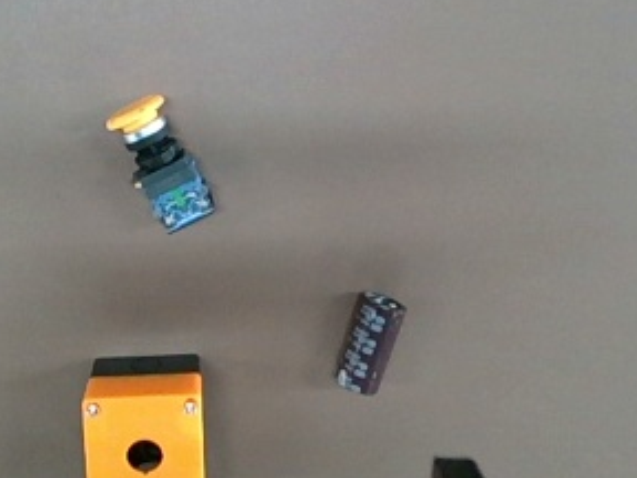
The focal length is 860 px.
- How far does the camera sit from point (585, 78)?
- Around 56.4 centimetres.
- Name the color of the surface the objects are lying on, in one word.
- Gray
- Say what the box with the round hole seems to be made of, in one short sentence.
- It seems to be made of plastic.
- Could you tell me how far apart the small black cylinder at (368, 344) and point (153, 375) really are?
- Around 14.0 centimetres.
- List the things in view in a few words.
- Push-button switch, dark cylinder, orange-and-black box, black object at the bottom edge
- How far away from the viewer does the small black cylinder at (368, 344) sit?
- Around 56.5 centimetres.
